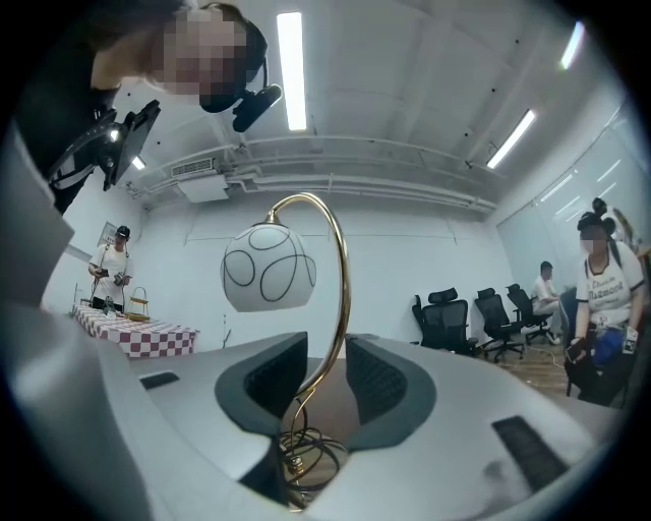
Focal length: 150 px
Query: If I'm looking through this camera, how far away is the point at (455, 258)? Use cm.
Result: Approximately 219.9 centimetres.
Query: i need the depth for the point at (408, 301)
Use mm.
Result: It's 1921 millimetres away.
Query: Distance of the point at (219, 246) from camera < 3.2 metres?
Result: Yes
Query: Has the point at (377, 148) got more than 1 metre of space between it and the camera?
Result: Yes
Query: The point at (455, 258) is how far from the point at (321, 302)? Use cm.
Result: Best guess: 233.8 centimetres.
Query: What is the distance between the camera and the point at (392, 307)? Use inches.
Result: The depth is 74.4 inches.
